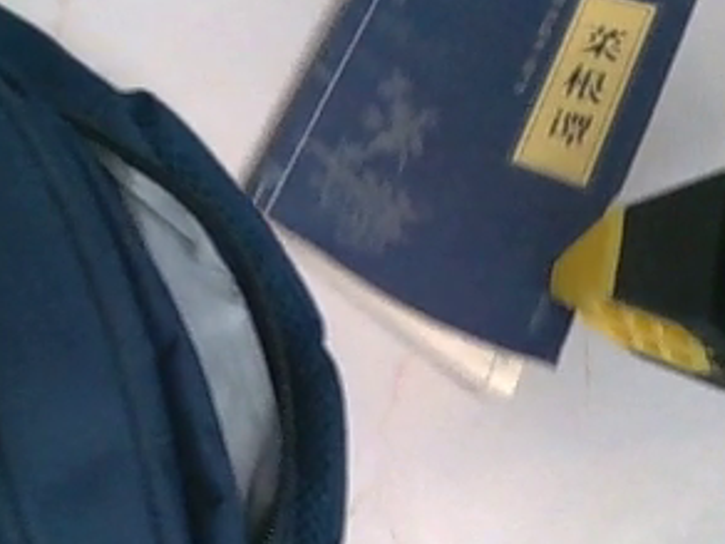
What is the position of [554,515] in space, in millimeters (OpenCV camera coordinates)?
(80, 101, 406)

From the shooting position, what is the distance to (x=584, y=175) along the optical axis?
39.8 cm

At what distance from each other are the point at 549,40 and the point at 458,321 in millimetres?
127

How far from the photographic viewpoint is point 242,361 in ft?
0.854

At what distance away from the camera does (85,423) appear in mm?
189

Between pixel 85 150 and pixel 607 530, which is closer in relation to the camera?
pixel 85 150

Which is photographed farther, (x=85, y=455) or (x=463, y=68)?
(x=463, y=68)

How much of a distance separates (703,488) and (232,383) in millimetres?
296

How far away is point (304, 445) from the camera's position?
270mm

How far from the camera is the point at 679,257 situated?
1.094ft

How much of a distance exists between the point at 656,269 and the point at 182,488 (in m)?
0.187

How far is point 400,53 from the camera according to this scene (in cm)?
40.6

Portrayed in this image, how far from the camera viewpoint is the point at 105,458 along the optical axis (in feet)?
0.625

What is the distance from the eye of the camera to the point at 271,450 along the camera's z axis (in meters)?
0.261

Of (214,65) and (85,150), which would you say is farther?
(214,65)

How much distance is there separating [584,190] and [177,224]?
19.1 cm

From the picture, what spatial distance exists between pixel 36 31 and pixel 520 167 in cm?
20.1

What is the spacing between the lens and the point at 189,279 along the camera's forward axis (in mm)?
258

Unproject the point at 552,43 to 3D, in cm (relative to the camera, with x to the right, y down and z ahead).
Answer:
(7.6, -9.2, 42.0)

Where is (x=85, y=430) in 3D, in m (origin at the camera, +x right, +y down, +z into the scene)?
(-0.055, 0.032, 0.189)

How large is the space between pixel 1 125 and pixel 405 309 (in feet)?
0.648
